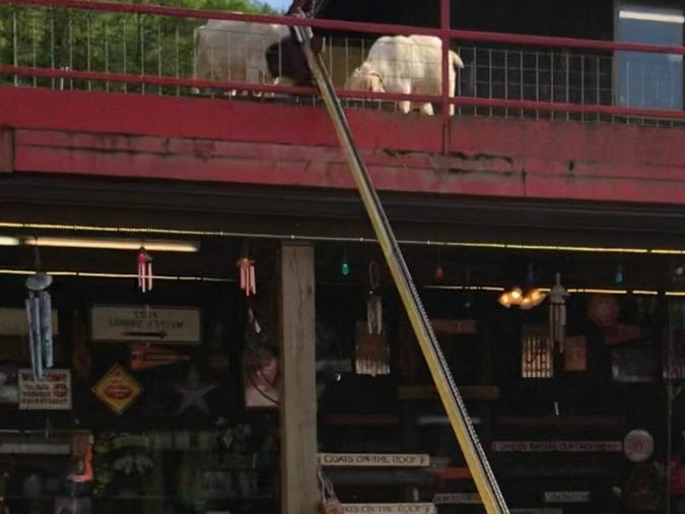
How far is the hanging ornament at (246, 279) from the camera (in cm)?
760.5
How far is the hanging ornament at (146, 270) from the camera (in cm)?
748.0
